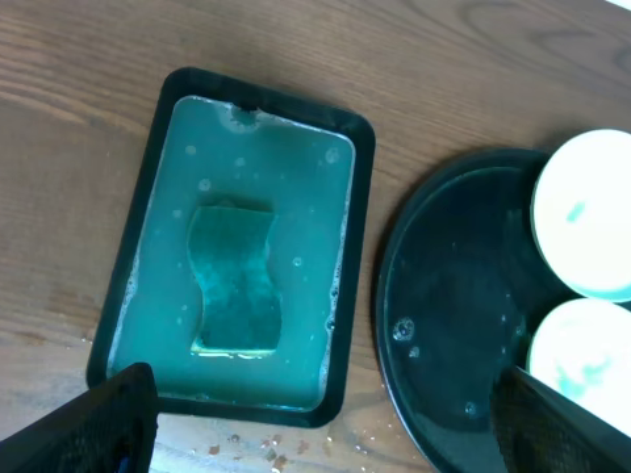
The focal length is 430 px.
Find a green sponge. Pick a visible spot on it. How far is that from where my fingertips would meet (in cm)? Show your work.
Where the fingertips would meet: pixel (321, 388), depth: about 9.5 cm
Green sponge: pixel (230, 230), depth: about 35.6 cm
Ahead = object depth - fingertip depth = 35.6 - 9.5 = 26.1 cm
Right of the fingertips: about -7.8 cm
Down from the fingertips: about -3.9 cm
Straight-line distance = sqrt(ahead^2 + right^2 + down^2) = sqrt(26.1^2 + (-7.8)^2 + (-3.9)^2) = 27.5 cm
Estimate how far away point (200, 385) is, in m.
0.341
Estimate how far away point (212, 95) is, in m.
0.388
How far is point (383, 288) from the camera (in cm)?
40.2
